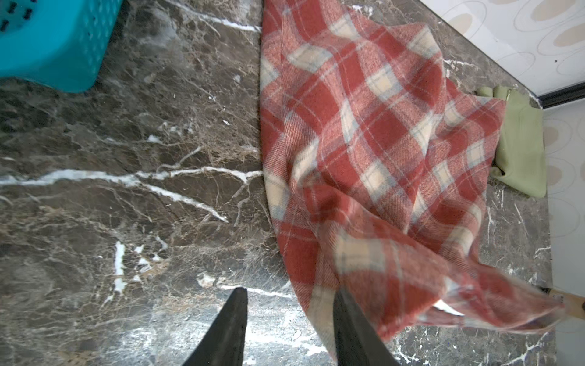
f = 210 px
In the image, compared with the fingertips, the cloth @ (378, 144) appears higher.
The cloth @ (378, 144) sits 0.24 meters from the gripper's fingertips.
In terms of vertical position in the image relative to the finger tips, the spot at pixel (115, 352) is further down.
